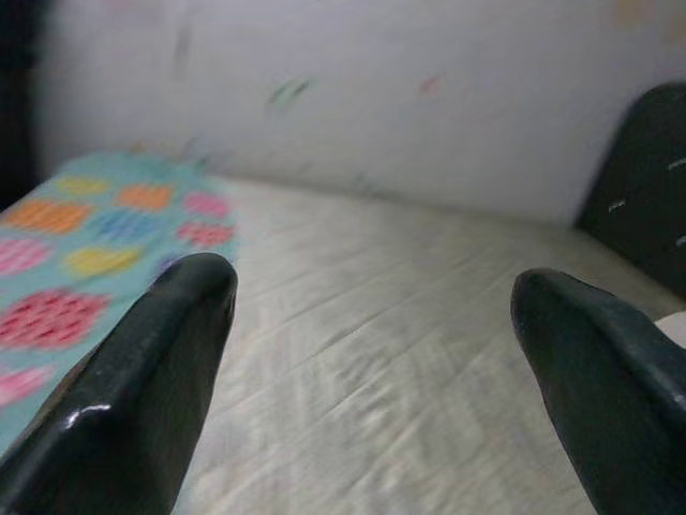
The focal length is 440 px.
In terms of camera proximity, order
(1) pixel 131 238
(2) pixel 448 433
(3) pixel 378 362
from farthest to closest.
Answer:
(1) pixel 131 238, (3) pixel 378 362, (2) pixel 448 433

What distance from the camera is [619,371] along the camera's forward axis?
64 millimetres

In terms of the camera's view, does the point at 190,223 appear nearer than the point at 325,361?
No

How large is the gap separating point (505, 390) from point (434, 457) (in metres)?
0.21

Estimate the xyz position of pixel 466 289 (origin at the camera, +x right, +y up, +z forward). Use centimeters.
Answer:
(26.5, -7.4, 96.7)

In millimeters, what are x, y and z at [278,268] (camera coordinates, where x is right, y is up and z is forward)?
(-139, -25, 869)

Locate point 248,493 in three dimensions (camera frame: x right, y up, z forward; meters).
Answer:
(-0.104, -0.248, 0.451)

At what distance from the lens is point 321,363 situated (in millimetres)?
651

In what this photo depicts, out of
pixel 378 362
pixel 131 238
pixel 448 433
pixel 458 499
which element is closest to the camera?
pixel 458 499

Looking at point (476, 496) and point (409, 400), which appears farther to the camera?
point (409, 400)

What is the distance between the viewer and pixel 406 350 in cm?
72.2

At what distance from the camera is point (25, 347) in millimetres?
553

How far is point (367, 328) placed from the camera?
75.4 centimetres

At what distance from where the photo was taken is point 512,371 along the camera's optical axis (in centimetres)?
73.3

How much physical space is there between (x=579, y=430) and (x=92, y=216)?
38.69 inches

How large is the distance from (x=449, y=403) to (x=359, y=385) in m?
0.13

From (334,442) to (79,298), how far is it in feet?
1.46

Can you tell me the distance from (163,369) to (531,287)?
2.91 inches

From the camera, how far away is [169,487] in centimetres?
7.1

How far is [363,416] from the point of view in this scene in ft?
1.89

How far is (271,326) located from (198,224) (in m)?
0.37

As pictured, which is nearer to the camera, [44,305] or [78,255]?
[44,305]

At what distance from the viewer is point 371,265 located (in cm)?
97.1
